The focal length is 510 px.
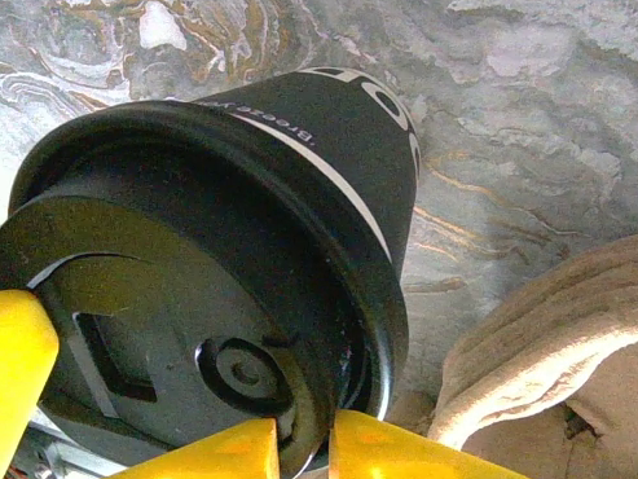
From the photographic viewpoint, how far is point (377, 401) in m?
0.095

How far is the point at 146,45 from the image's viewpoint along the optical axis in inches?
7.89

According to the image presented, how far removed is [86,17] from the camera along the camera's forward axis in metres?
0.204

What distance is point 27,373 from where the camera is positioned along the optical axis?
89 mm

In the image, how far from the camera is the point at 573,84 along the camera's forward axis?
6.18 inches

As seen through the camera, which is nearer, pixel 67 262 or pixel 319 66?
pixel 67 262

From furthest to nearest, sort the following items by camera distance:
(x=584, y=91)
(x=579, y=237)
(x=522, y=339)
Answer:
1. (x=579, y=237)
2. (x=584, y=91)
3. (x=522, y=339)

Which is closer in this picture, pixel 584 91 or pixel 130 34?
pixel 584 91

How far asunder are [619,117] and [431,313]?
0.326 feet

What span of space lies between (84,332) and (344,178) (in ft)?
0.193

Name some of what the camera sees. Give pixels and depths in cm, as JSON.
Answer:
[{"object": "carrier", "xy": [608, 325], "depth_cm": 11.1}]

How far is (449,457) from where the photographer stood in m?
0.073

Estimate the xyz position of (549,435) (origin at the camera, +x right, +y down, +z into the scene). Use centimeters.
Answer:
(7.7, 6.6, 17.0)

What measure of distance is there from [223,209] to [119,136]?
1.03 inches

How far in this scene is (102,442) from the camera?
11.2 centimetres

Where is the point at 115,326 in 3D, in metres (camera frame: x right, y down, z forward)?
(-0.039, 0.017, 0.096)

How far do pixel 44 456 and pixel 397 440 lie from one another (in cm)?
42.2

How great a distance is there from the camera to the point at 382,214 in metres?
0.106
